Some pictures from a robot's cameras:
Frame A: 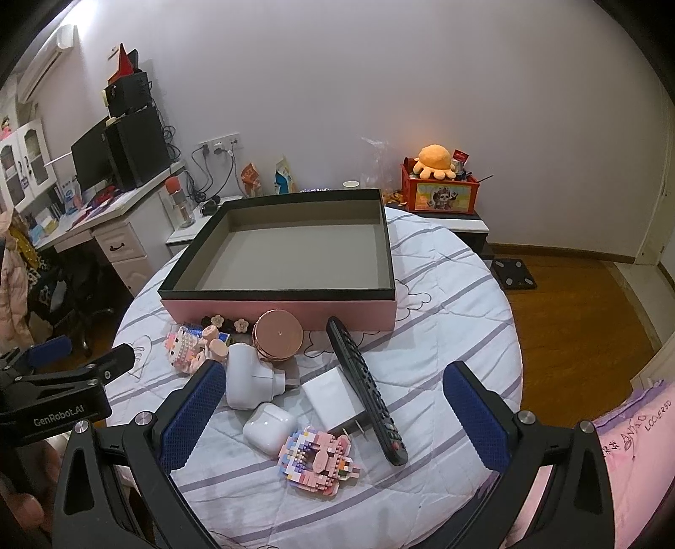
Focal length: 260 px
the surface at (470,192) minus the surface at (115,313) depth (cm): -42
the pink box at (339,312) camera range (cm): 26
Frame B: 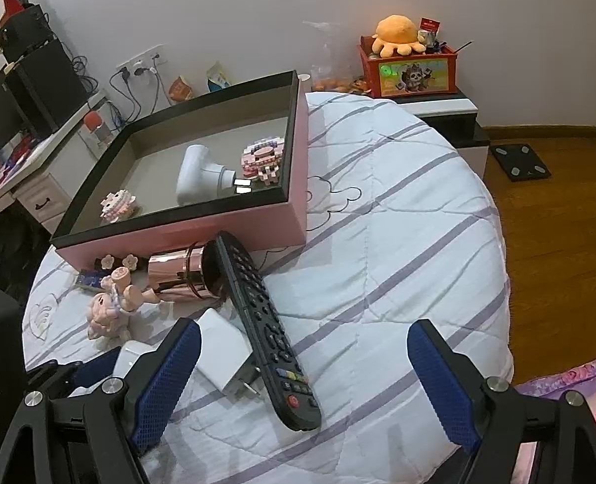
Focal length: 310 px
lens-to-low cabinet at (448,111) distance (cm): 85
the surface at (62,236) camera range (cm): 25
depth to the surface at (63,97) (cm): 88
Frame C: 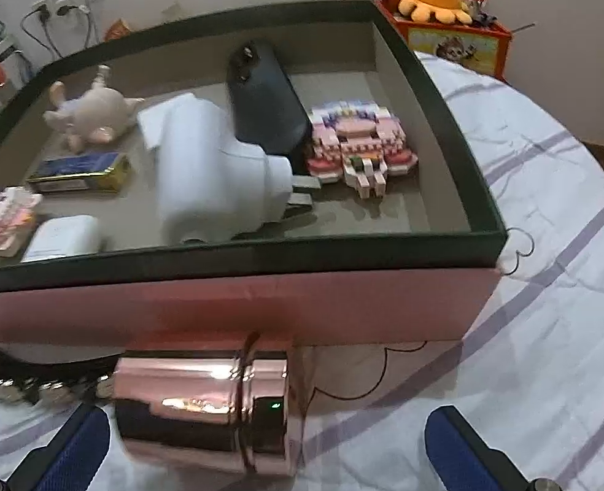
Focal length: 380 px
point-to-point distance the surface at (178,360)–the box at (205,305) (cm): 2
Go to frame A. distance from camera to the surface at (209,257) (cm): 38
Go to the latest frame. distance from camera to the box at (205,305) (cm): 11
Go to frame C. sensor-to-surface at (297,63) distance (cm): 27
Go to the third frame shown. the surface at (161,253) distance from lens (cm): 10
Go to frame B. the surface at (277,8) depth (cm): 89
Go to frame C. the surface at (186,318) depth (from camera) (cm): 12
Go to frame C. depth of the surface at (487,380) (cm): 12
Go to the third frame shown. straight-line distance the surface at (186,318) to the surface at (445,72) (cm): 27
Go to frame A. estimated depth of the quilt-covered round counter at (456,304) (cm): 28
